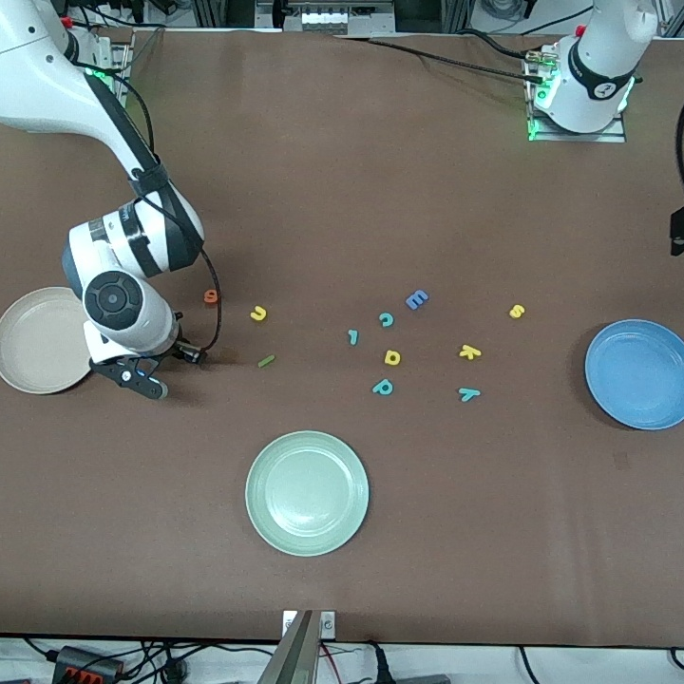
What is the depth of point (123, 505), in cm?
102.3
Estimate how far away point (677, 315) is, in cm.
113.3
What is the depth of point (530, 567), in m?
0.99
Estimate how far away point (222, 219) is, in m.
1.20
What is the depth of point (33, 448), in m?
1.05
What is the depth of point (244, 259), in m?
1.17
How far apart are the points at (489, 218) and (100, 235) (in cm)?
74.2
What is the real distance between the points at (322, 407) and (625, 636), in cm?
59.4
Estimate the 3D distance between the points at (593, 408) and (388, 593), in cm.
47.3
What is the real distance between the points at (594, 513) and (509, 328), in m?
0.34
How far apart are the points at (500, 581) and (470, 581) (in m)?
0.05
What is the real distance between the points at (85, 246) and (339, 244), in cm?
53.1
